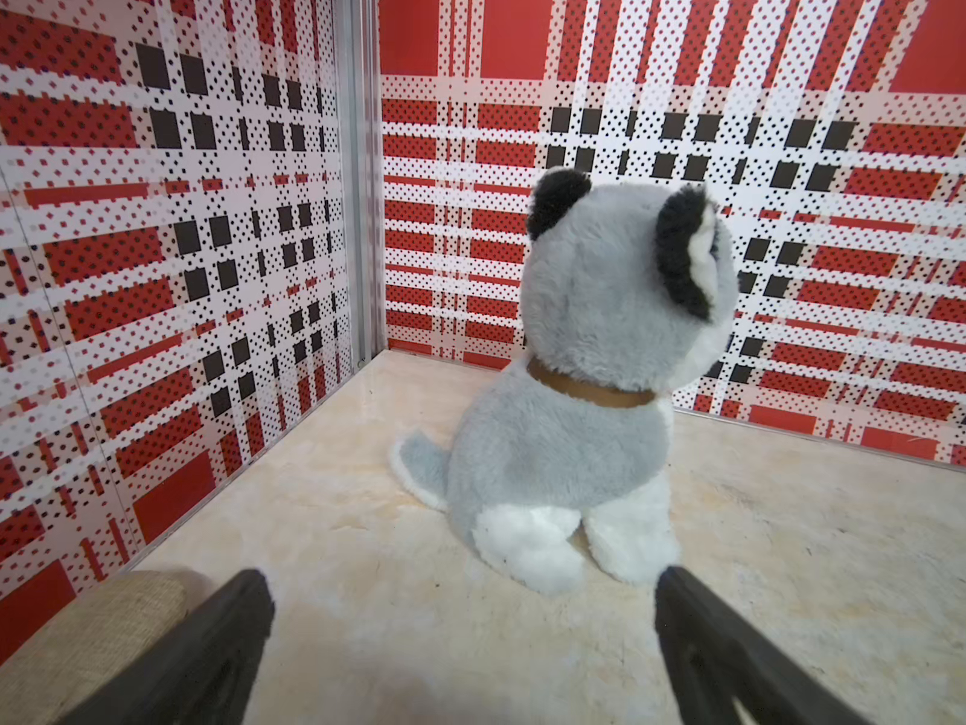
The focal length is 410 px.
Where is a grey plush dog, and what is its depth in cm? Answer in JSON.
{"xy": [555, 459], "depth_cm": 22.8}
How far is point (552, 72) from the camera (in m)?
0.41
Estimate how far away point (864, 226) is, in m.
0.40
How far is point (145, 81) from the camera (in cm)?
26.1
